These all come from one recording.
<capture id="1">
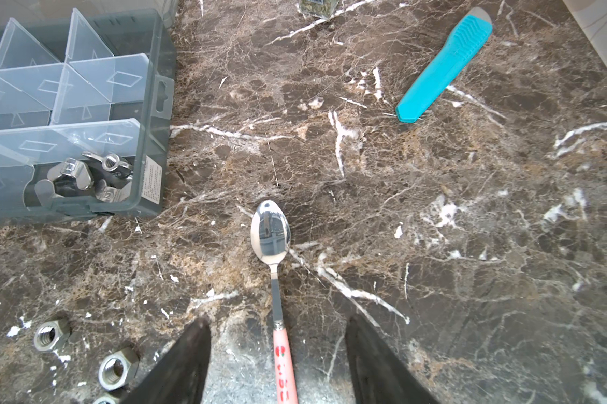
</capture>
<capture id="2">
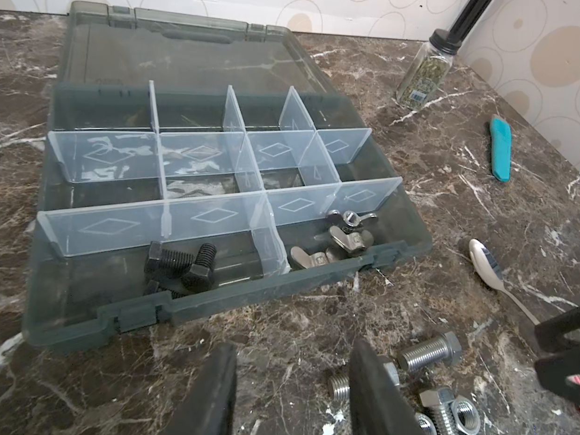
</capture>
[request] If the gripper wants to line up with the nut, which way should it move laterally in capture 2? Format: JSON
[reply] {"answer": "right"}
